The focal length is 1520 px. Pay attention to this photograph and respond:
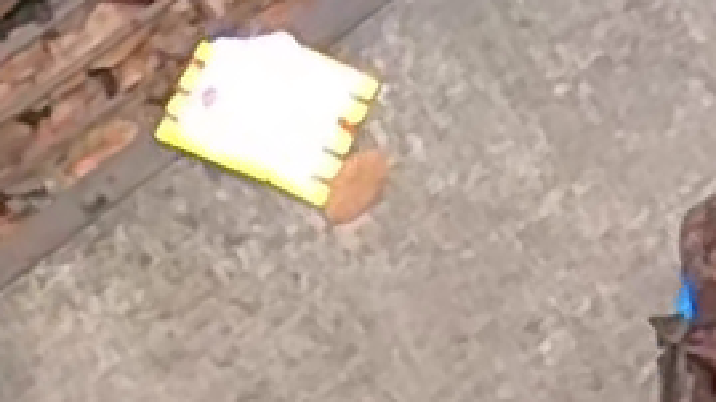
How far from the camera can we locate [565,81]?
1.429 m

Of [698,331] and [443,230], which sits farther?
[443,230]

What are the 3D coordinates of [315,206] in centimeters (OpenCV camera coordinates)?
(-3.9, 0.5, 140.8)

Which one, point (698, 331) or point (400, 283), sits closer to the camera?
point (698, 331)

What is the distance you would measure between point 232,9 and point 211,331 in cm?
34.5

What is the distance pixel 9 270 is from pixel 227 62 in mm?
273

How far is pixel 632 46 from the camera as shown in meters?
1.433

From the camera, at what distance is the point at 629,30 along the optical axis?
143.8 centimetres

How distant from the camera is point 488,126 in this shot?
4.665ft

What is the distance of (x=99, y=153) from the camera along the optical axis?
4.826 feet

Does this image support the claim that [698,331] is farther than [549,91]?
No

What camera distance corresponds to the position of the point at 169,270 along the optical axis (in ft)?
4.601

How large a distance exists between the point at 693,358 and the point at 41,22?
2.787 ft

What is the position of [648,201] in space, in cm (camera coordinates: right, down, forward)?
(26.8, 0.0, 139.2)

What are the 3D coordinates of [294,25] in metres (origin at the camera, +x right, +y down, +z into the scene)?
(-0.061, -0.169, 1.483)

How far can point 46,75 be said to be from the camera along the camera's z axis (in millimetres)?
1537

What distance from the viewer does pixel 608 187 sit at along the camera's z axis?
1.399 meters

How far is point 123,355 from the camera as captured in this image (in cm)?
138.0

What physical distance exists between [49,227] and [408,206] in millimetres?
329

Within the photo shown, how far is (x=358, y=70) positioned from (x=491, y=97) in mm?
127

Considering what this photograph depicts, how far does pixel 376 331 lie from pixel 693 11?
431 millimetres
